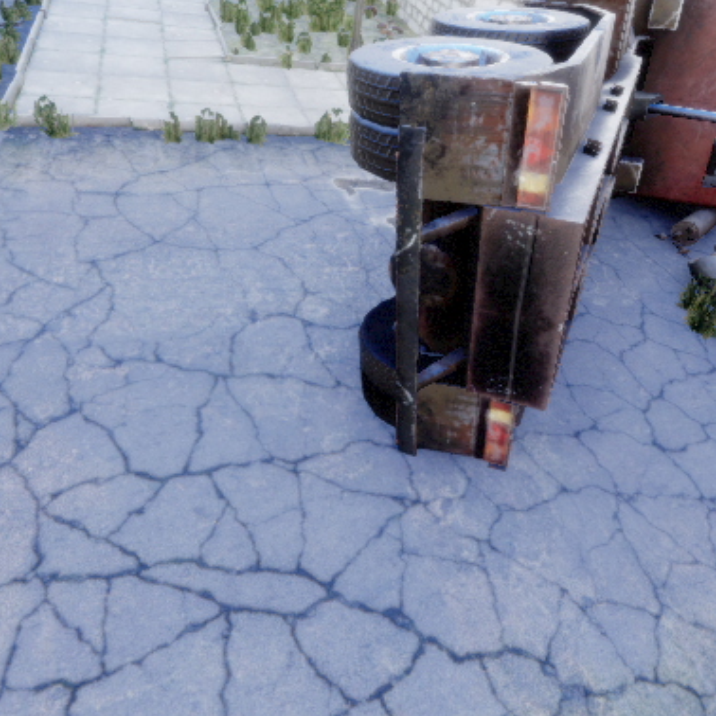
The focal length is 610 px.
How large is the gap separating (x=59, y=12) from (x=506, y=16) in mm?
10413

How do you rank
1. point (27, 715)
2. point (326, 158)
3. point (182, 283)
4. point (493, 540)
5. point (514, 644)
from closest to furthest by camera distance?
1. point (27, 715)
2. point (514, 644)
3. point (493, 540)
4. point (182, 283)
5. point (326, 158)

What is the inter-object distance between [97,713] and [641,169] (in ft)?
27.8

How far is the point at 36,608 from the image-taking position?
12.0 ft

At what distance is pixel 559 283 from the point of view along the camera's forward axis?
3.50m

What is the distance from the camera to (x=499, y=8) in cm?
516

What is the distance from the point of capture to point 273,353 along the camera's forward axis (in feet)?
17.9

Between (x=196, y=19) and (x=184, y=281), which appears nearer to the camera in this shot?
(x=184, y=281)

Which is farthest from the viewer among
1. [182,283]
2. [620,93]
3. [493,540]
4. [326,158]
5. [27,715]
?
[326,158]

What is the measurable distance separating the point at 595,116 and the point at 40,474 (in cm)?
495

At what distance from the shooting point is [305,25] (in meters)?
13.6

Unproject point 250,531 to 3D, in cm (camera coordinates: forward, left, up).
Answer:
(415, 69, -115)

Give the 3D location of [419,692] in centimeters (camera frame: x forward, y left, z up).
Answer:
(350, -37, -191)

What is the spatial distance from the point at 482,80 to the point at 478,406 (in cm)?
224

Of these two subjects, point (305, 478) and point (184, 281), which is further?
point (184, 281)

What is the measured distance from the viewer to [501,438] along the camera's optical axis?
445 centimetres

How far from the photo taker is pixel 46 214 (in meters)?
6.64

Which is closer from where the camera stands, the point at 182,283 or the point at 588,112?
the point at 588,112

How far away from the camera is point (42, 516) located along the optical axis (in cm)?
408

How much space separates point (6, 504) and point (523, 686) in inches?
135

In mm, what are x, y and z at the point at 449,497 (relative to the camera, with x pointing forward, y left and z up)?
(4519, -706, -1035)

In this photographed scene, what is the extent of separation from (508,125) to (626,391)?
3.44 metres

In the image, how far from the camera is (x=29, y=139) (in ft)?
25.8
